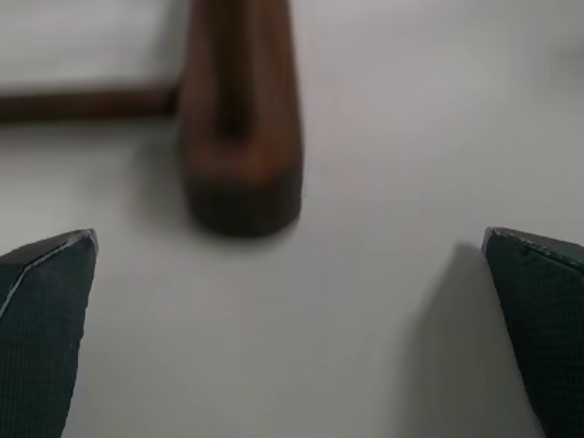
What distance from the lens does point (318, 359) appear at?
0.093 metres

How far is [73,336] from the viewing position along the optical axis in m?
0.084

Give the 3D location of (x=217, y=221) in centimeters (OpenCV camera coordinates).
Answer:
(-1.4, 0.1, 10.4)

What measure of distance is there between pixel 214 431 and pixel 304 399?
0.015 metres

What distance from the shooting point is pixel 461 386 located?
0.307 ft

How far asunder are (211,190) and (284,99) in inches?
0.93

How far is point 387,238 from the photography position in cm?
10.6

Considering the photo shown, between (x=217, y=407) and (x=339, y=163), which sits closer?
(x=217, y=407)

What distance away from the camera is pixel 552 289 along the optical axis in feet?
0.278

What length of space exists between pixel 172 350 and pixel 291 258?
27 millimetres

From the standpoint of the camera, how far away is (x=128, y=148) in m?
0.116

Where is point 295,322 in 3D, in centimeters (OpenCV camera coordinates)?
(0.0, 1.8, 9.7)

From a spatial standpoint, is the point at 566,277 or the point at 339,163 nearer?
the point at 566,277

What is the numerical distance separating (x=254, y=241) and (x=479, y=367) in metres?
0.044

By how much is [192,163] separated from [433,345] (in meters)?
0.052

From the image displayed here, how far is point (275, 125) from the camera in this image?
0.344 feet

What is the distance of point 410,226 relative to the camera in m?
0.108

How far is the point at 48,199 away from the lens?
0.108 metres

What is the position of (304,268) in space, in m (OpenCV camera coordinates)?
(0.002, 0.009, 0.102)
